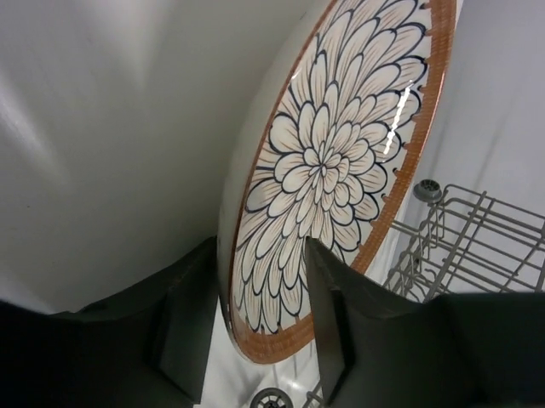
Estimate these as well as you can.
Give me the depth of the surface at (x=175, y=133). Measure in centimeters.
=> 10.9
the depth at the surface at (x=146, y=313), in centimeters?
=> 6.9
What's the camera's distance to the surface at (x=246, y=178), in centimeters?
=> 9.9
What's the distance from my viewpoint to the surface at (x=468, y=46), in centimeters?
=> 39.6
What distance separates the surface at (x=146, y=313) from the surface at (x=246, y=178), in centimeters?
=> 4.6
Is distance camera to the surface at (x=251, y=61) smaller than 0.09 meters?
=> no
